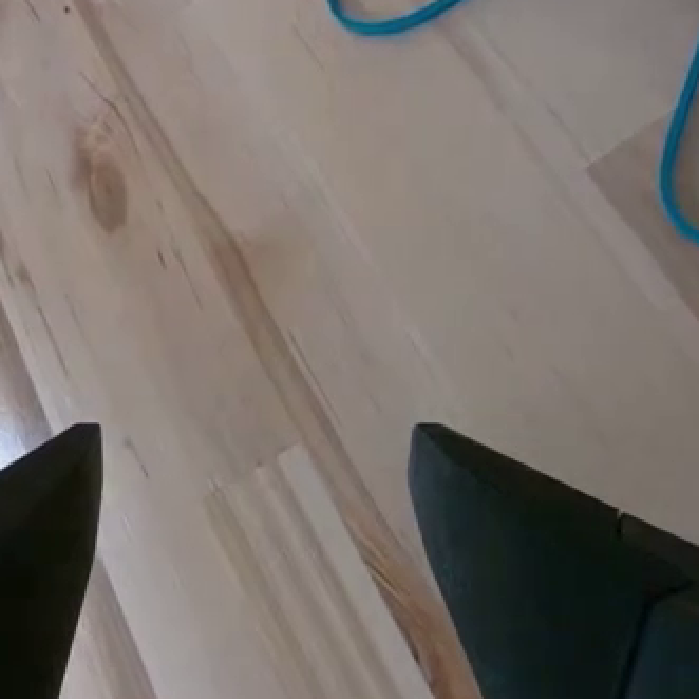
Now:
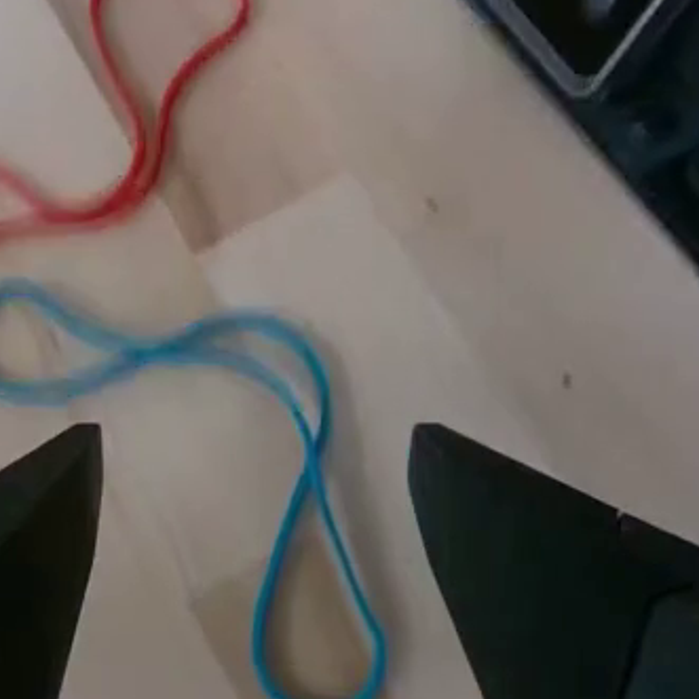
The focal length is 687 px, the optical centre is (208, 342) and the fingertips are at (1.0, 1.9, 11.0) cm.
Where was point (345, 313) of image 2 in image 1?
out of view
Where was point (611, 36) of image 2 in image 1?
out of view
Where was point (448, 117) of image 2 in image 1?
out of view
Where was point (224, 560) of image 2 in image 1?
[622, 123]
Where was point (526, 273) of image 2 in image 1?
out of view
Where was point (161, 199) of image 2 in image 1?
out of view
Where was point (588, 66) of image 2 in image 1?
out of view
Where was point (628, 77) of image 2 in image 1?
out of view
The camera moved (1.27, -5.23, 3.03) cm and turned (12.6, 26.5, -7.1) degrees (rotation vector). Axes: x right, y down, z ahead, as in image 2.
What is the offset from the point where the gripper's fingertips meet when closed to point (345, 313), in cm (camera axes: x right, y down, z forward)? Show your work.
Match in image 1: out of view, so can't triangulate
Estimated depth ≈ 16.1 cm
Right of the camera = (x - centre x) · depth / focal length = (345 - 208) · 16.1 / 687 = 3.2 cm
Down from the camera = (y - centre y) · depth / focal length = (313 - 342) · 16.1 / 687 = -0.7 cm
From the fingertips = (right, down, depth) - fingertips = (3.2, -0.7, 16.1) - (1.0, 1.9, 11.0) = (2.2, -2.6, 5.1) cm
Would closing now pinch that exact spot? no
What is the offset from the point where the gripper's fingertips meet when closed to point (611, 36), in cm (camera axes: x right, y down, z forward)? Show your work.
Match in image 1: out of view, so can't triangulate
Estimated depth ≈ 15.8 cm
Right of the camera = (x - centre x) · depth / focal length = (611 - 208) · 15.8 / 687 = 9.3 cm
Down from the camera = (y - centre y) · depth / focal length = (36 - 342) · 15.8 / 687 = -7.0 cm
From the fingertips = (right, down, depth) - fingertips = (9.3, -7.0, 15.8) - (1.0, 1.9, 11.0) = (8.3, -8.9, 4.8) cm
Would closing now pinch that exact spot? no
